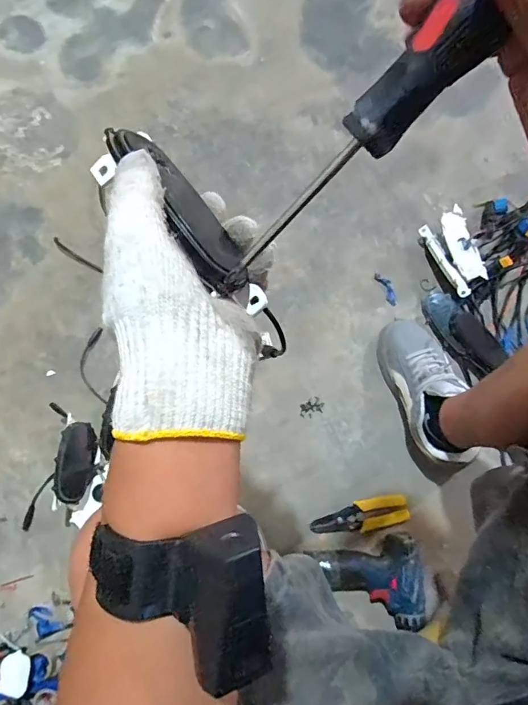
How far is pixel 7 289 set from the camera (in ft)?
2.653

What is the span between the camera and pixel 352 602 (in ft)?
2.398

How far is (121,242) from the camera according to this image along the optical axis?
0.706 ft

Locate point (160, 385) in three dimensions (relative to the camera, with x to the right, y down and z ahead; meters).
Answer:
(-0.047, 0.015, 0.206)

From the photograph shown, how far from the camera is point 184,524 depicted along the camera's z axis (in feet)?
0.691

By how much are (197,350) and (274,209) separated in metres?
0.738

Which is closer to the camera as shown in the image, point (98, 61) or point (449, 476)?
point (449, 476)

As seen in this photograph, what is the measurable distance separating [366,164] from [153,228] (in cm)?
80.5

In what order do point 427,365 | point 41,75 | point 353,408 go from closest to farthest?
1. point 427,365
2. point 353,408
3. point 41,75

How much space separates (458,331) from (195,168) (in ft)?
1.971

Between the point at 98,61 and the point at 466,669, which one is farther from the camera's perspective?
the point at 98,61

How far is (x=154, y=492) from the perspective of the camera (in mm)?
211

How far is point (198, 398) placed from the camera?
211mm

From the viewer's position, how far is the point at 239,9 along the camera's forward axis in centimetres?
100.9

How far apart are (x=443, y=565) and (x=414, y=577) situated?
75mm

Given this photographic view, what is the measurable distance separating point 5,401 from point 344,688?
687mm

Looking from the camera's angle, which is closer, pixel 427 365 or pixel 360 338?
pixel 427 365

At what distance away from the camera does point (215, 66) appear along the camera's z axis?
0.948 metres

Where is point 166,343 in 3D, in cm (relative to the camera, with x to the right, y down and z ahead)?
(-4.5, -0.4, 20.7)

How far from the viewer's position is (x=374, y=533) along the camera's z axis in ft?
2.448

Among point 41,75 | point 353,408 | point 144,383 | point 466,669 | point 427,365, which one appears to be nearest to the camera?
point 144,383

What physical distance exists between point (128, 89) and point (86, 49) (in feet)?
0.439

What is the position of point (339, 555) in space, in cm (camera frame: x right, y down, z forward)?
(11.8, 31.8, 70.7)
